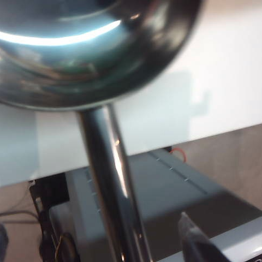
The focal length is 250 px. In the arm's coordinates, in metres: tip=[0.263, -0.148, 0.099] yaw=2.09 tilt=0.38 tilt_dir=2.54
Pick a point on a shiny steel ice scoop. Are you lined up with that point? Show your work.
Shiny steel ice scoop: at (69, 48)
Spot straight below the gripper: (63, 149)
Error right in the picture ~ 0.005 m
Error up in the picture ~ 0.064 m
Picture right, in the arm's axes = (cos(yaw), sin(yaw)) = (cos(2.09), sin(2.09)) = (-0.496, 0.868)
Picture up, in the arm's axes = (-sin(yaw), cos(yaw)) = (-0.868, -0.496)
Move = error right * picture right + error up * picture up = 0.005 * (-0.496, 0.868) + 0.064 * (-0.868, -0.496) = (-0.058, -0.027) m
Goal = tip + move = (0.263, -0.148) + (-0.058, -0.027) = (0.205, -0.175) m
Length of the move = sqrt((-0.058)**2 + (-0.027)**2) = 0.064 m
Lined up (within 0.02 m)? 0.064 >= 0.02, so no
